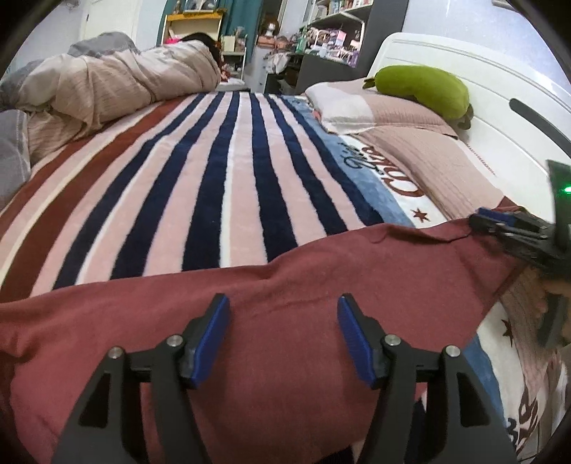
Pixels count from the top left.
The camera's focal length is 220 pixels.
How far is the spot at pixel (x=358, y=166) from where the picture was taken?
389 millimetres
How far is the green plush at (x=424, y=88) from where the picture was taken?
458 millimetres
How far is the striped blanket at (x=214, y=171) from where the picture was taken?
283 millimetres
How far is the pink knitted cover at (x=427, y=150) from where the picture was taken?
386 millimetres
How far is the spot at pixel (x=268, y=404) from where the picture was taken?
93 millimetres
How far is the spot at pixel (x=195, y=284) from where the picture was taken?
141 millimetres
